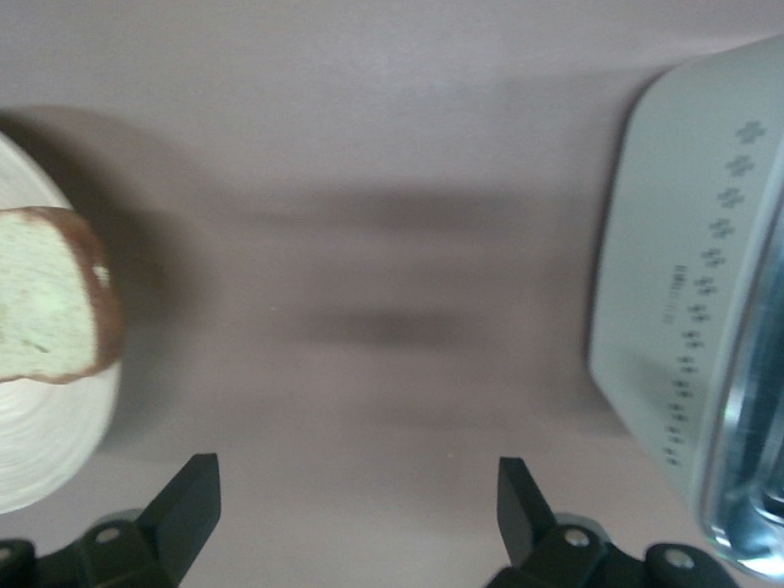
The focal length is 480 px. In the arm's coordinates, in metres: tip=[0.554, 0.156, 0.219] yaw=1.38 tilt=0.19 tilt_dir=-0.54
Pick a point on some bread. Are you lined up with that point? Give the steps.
Bread: pixel (61, 315)
Where the gripper would land: (397, 289)
Offset right in the picture ≈ -0.234 m
Offset up in the picture ≈ -0.003 m
Picture right, in the arm's axes = (cos(yaw), sin(yaw)) = (cos(1.38), sin(1.38)) = (0.190, 0.982)
Picture up, in the arm's axes = (-sin(yaw), cos(yaw)) = (-0.982, 0.190)
Move = offset right * picture right + offset up * picture up = -0.234 * (0.190, 0.982) + (-0.003) * (-0.982, 0.190) = (-0.042, -0.230) m
Target = tip + move = (0.554, 0.156) + (-0.042, -0.230) = (0.512, -0.074) m
Distance to move = sqrt((-0.042)^2 + (-0.230)^2) = 0.234 m
Lined up (within 0.02 m)? 0.234 >= 0.02, so no
